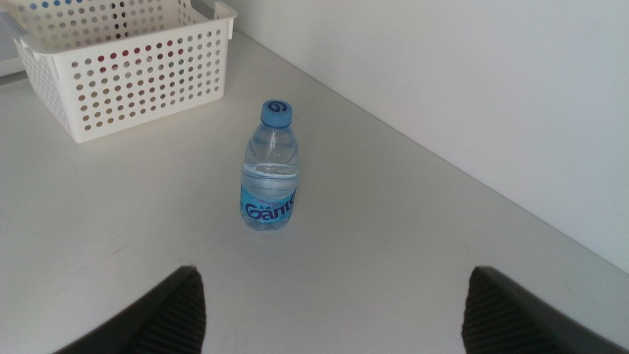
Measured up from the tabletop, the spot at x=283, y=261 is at 0.0 cm.
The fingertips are 32.8 cm off the tabletop.
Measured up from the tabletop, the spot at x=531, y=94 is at 16.9 cm.
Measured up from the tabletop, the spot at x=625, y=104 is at 20.9 cm.
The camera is 42.9 cm above the tabletop.
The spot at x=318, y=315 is 0.0 cm above the tabletop.
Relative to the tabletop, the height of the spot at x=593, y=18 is 28.0 cm.
